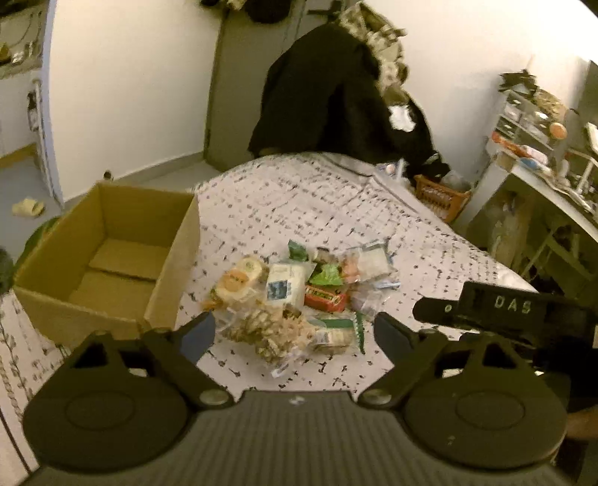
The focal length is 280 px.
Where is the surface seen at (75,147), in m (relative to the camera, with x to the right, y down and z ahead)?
(-0.967, -0.448, 0.868)

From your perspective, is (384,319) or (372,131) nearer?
(384,319)

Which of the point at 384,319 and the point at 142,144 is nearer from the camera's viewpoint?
the point at 384,319

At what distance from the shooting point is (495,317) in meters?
0.110

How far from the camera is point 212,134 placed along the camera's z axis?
147.3 cm

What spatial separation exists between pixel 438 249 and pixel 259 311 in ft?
1.253

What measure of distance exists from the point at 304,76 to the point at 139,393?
66.3 centimetres

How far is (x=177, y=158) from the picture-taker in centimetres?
141.6

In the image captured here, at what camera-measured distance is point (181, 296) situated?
0.934ft

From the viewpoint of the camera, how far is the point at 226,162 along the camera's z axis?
59.20 inches

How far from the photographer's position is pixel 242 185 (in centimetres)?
51.4

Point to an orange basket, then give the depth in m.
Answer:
[441,196], 0.574 m

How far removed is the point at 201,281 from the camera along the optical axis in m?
0.339

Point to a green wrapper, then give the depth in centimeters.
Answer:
[326, 277], 36.0 centimeters

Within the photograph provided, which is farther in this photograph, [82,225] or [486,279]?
[486,279]

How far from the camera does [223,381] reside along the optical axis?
243 mm

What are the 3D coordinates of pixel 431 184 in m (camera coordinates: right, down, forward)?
(0.309, -0.149, 0.573)

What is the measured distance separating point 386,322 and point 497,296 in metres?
0.061

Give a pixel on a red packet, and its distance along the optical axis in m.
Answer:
(324, 299), 0.334 m

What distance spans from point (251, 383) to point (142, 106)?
134.4cm
